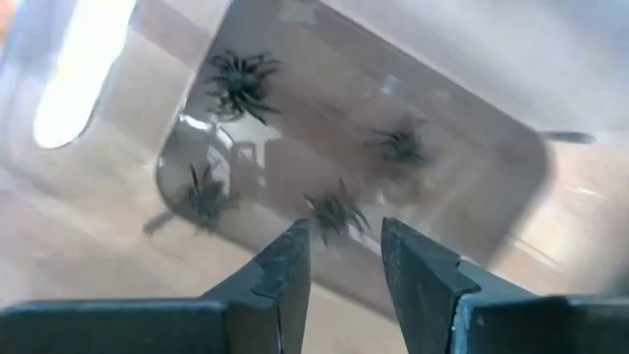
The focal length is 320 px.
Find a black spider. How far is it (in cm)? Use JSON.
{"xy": [243, 72], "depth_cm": 14.7}
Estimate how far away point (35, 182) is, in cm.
15.4
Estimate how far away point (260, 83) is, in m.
0.15
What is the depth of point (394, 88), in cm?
15.0
